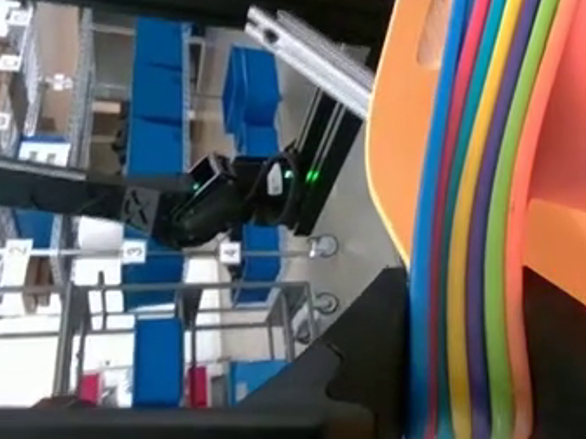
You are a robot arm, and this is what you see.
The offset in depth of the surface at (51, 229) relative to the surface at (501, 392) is 115.2 in.
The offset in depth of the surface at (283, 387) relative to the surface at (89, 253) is -117.2 in.
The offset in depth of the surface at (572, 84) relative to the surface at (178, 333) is -111.6 in.
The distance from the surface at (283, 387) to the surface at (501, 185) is 1.8 in.
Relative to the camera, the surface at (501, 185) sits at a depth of 3.4 in.
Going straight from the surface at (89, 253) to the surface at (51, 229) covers 8.3 in.
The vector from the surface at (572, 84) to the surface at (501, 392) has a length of 2.4 in.
